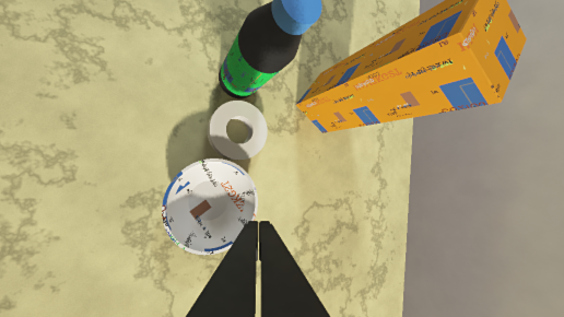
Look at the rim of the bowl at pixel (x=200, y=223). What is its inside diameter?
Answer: Around 88 mm
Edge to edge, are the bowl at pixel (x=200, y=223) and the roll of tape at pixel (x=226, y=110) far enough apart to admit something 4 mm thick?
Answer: Yes
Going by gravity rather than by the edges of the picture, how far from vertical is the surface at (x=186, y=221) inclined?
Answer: Around 49°
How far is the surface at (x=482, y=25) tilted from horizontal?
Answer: Around 0°
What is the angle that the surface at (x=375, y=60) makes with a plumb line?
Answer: Around 0°
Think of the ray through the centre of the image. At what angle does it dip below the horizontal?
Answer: Around 63°
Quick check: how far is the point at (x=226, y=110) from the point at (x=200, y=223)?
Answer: Around 127 mm
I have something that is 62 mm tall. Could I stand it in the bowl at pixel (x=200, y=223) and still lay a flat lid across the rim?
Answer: No
